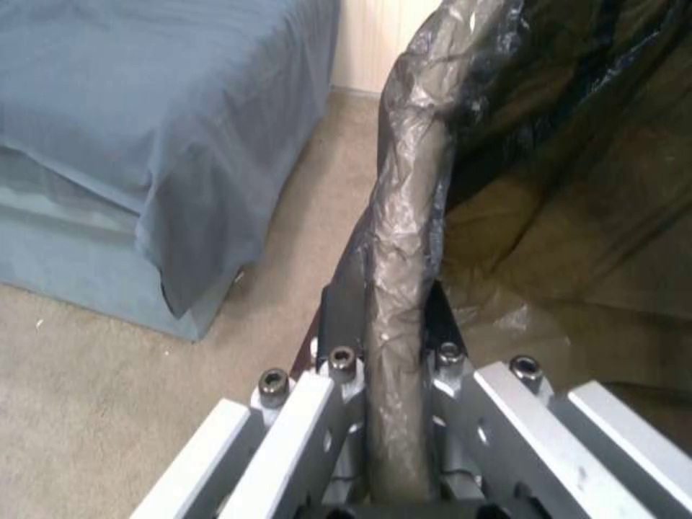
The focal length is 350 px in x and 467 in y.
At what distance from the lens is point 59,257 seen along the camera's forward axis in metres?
0.526

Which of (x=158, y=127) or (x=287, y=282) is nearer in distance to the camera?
(x=158, y=127)

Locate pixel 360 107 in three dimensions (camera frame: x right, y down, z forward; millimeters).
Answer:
(49, -366, 1092)

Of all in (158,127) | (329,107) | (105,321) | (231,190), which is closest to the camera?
(158,127)

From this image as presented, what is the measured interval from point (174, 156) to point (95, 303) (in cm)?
35.7

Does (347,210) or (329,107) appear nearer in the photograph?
(347,210)

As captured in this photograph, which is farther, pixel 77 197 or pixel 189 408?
pixel 189 408

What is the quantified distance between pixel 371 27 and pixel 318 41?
0.366 metres

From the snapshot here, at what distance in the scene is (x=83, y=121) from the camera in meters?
0.357

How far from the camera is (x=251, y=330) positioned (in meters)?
0.603

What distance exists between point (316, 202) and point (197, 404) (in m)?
0.421

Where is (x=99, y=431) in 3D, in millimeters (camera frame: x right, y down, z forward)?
(-345, 177, 489)

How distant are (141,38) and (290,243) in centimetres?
36.4

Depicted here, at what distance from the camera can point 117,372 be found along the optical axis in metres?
0.543

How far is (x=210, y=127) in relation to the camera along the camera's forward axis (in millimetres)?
405

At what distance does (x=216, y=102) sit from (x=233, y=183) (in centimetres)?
7.5

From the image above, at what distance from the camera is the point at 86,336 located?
578 mm

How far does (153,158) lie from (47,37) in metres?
0.282

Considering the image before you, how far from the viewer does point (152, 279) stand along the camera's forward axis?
0.502m

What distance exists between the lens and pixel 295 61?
617 millimetres

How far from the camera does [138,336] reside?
0.582 m

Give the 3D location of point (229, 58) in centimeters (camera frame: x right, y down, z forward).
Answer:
(-15.3, -20.5, 46.4)

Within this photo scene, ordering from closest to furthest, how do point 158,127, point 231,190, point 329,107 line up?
point 158,127 → point 231,190 → point 329,107
